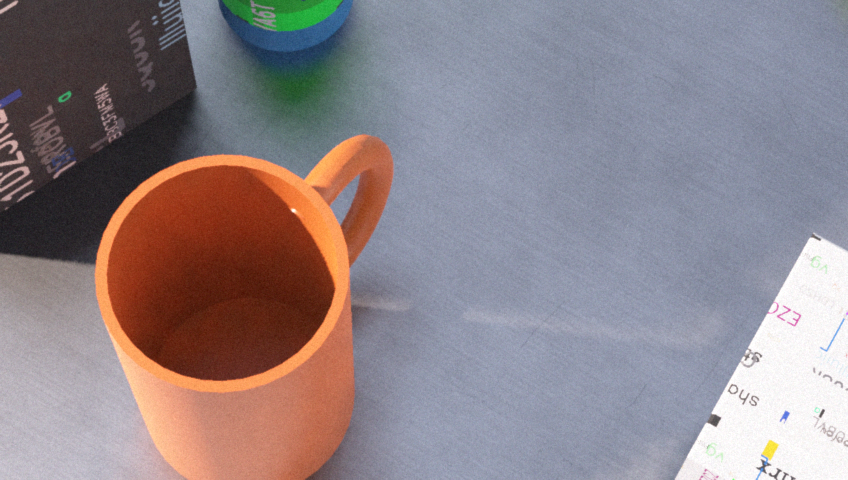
The camera sees the mug at <241, 307> at a depth of 62.9 cm.
Point <94, 1> sits 57.1 cm from the camera.
Point <598, 133> and the mug at <241, 307> sit about 13.2 cm from each other.
Relative to the camera, point <598, 133> sits at a depth of 65.8 cm.
